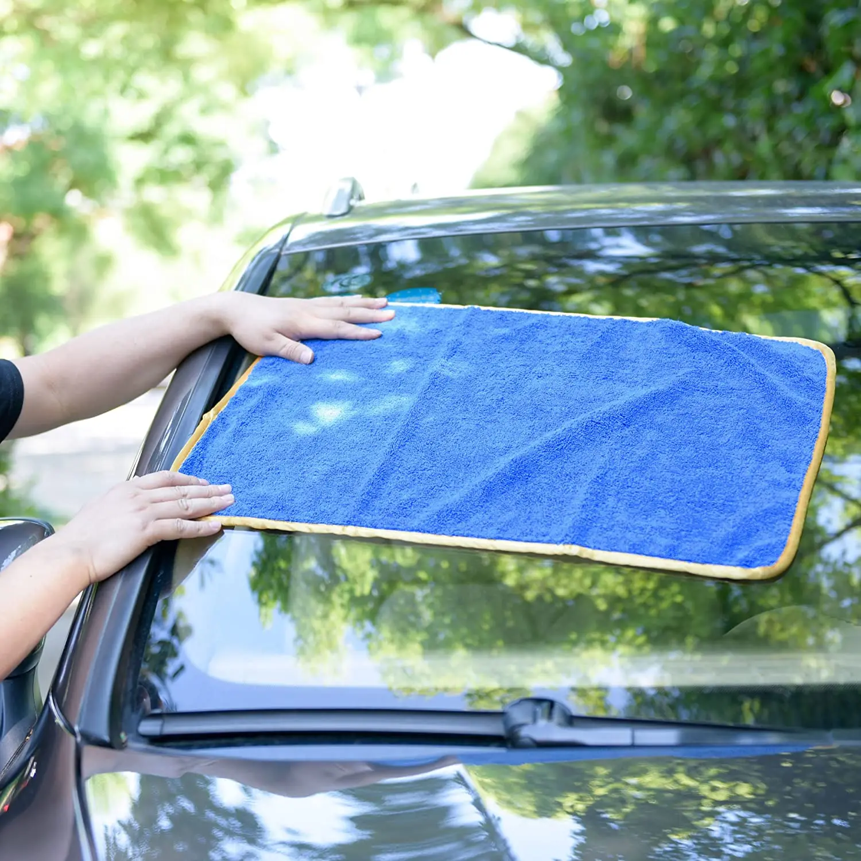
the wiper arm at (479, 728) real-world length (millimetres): 612
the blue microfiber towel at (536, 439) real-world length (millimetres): 602
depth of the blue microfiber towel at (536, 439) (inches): 63.6
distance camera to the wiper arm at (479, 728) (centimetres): 142.7
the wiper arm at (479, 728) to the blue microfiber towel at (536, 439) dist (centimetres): 31.6
